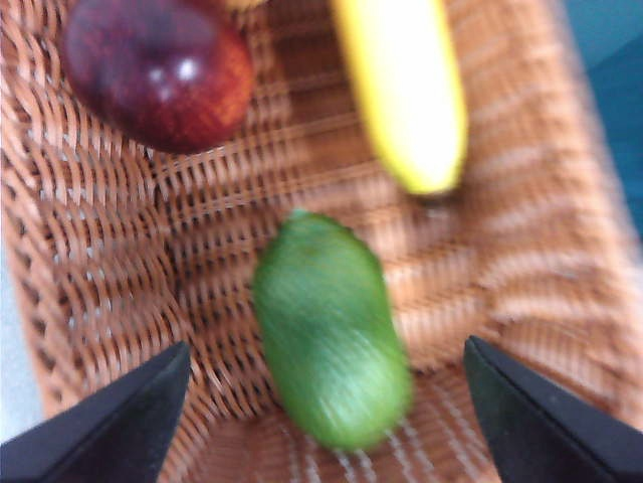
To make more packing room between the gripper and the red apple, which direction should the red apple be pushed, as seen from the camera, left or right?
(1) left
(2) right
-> 1
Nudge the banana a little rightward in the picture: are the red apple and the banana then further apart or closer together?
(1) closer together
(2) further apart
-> 2
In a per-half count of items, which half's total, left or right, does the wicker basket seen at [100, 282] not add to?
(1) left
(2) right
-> 2
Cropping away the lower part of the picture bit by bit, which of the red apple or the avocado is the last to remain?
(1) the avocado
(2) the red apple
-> 2
